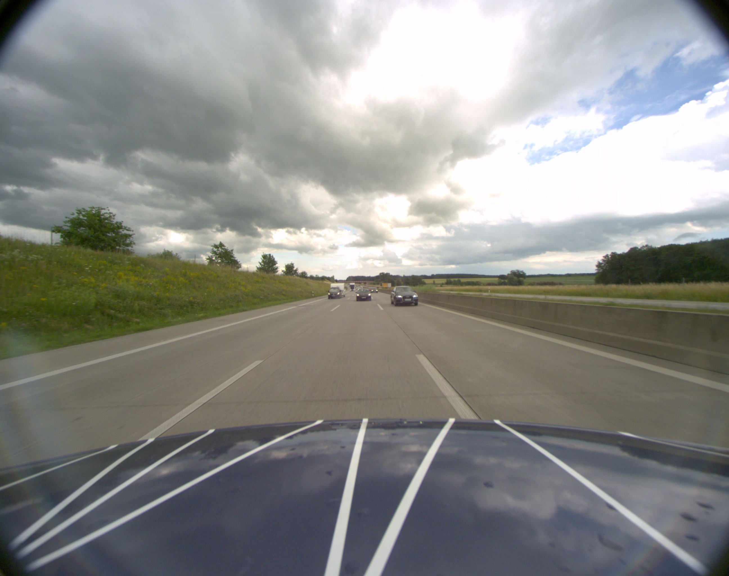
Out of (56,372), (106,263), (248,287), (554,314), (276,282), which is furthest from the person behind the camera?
(276,282)

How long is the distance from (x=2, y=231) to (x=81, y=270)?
14.3ft

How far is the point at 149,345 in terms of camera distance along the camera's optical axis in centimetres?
822

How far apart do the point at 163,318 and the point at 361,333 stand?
46.2 feet

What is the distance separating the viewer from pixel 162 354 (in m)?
7.02

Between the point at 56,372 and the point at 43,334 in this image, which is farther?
the point at 43,334

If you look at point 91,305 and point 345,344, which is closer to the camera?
point 345,344

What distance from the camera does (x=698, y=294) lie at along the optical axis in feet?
71.4

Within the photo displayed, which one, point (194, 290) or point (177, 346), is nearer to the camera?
point (177, 346)

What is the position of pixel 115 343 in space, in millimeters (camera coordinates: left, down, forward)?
(8457, 1782, 8657)

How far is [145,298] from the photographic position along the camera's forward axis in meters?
16.5

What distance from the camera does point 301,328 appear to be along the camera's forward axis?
10886 millimetres

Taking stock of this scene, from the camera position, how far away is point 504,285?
5386cm

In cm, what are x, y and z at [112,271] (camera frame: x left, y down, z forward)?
(1848, -143, 1864)

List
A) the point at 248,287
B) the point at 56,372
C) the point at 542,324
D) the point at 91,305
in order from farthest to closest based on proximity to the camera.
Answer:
the point at 248,287
the point at 91,305
the point at 542,324
the point at 56,372

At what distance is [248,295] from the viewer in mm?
31222

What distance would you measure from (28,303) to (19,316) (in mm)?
729

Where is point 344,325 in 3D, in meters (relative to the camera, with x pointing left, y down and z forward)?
(0.95, 1.52, 11.37)

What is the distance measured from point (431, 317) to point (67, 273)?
21.1m

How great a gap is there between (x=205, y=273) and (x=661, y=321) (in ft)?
116

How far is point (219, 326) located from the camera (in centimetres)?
1208

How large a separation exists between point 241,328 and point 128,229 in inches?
1063

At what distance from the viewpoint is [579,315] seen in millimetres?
6794
